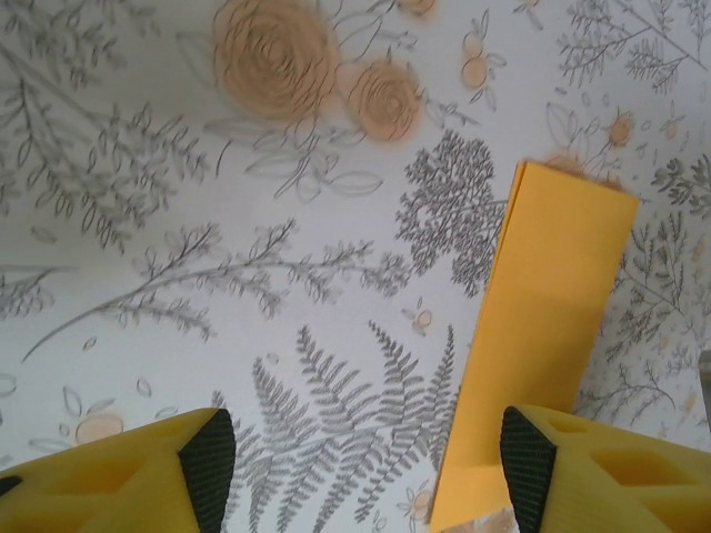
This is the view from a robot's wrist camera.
range to point column 307, row 475 (mm): 179
range to point column 649, row 83 (mm): 225
range to point column 94, row 53 (mm): 112
range to point column 196, row 382 (mm): 146
range to point column 21, row 93 (mm): 107
range to point column 390, row 41 (mm): 150
true distance point column 649, row 83 to point column 307, row 475 (mm): 256
